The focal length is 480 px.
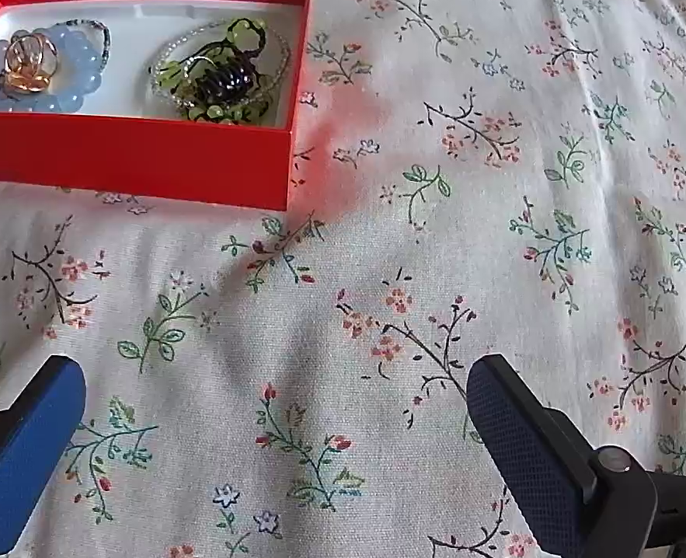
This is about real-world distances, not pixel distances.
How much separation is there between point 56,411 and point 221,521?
96mm

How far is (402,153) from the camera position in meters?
0.220

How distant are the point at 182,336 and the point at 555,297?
0.160 metres

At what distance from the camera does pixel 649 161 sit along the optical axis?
235mm

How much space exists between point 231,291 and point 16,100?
131 mm

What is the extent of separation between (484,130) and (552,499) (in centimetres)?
19.6

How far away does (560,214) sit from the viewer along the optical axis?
0.706 ft

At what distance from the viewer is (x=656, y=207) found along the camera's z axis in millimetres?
223

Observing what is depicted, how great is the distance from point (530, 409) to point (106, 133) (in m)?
0.164

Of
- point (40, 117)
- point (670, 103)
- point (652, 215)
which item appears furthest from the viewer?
point (670, 103)

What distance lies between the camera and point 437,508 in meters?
0.164

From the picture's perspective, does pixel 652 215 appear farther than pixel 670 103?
No

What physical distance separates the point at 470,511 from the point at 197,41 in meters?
0.231

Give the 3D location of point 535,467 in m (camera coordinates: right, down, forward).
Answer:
(0.038, 0.037, 0.082)

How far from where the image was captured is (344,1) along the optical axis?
251 mm

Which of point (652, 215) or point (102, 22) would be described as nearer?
point (102, 22)

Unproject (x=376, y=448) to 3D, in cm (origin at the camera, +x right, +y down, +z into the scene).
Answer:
(1.4, 6.3, 17.1)

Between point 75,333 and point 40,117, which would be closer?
point 40,117

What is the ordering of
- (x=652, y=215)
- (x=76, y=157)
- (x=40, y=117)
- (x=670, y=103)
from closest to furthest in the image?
1. (x=40, y=117)
2. (x=76, y=157)
3. (x=652, y=215)
4. (x=670, y=103)

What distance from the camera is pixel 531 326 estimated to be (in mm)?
194

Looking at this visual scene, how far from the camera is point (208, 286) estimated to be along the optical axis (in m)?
0.189

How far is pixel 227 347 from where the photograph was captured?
0.595 feet

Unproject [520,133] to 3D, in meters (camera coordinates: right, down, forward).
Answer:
(0.095, -0.073, 0.230)
